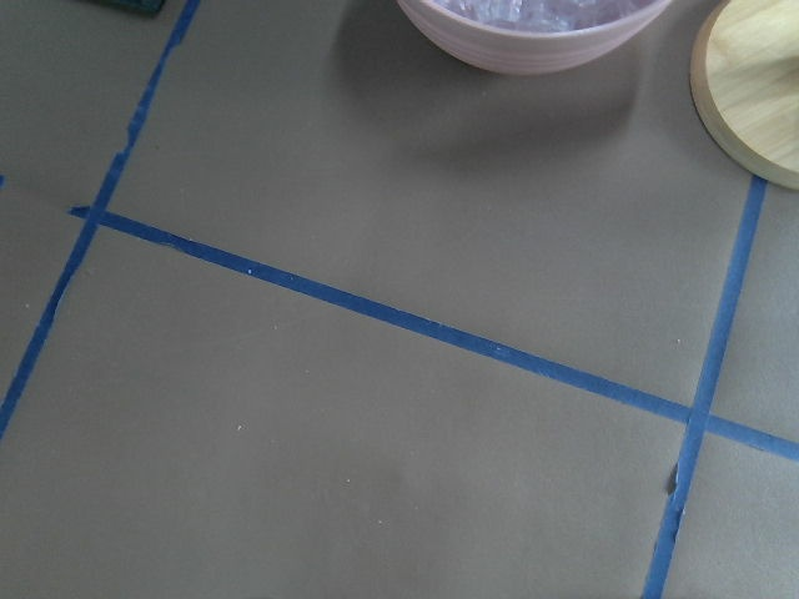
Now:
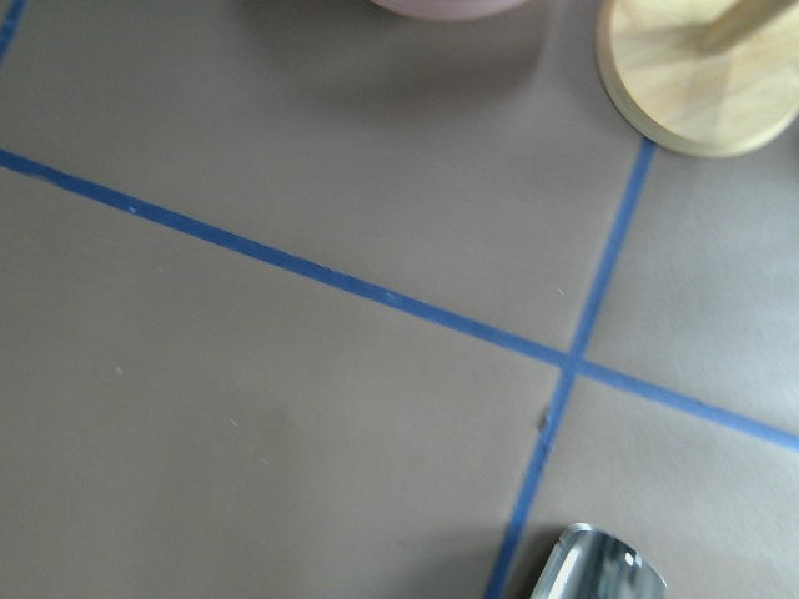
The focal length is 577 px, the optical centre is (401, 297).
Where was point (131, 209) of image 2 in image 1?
[248, 270]
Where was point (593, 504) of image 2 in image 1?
[737, 579]
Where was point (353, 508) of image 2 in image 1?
[469, 577]
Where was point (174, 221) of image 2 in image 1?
[286, 281]
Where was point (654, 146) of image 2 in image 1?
[765, 184]
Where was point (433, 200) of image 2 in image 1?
[538, 252]
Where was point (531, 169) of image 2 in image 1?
[637, 217]
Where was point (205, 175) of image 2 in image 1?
[315, 237]
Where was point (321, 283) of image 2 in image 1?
[428, 338]
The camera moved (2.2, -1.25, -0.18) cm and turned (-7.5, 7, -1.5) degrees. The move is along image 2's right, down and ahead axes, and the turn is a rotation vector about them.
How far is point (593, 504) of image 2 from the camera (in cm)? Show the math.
In image 1: (737, 579)
Lens distortion: small
Without the rotation = (737, 579) rotated by (7.5, -7, 1.5) degrees = (629, 484)
Shift in x = 629 − 593 = 36 px
Pixels from centre = 629 − 401 = 228 px
Depth = (focal length × move right − pixels from centre × move ahead) ÷ shift = (577 × 2.2 − 228 × (-0.18)) ÷ 36 = (1269.4 − (-41.04)) ÷ 36 = 1310.44 ÷ 36 = 36.4 cm
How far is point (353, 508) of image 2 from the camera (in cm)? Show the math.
In image 1: (469, 577)
Lens distortion: small
Without the rotation = (469, 577) rotated by (7.5, -7, 1.5) degrees = (390, 488)
Shift in x = 390 − 353 = 37 px
Pixels from centre = 390 − 401 = -11 px
Depth = (focal length × move right − pixels from centre × move ahead) ÷ shift = (577 × 2.2 − (-11) × (-0.18)) ÷ 37 = (1269.4 − 1.98) ÷ 37 = 1267.42 ÷ 37 = 34.3 cm
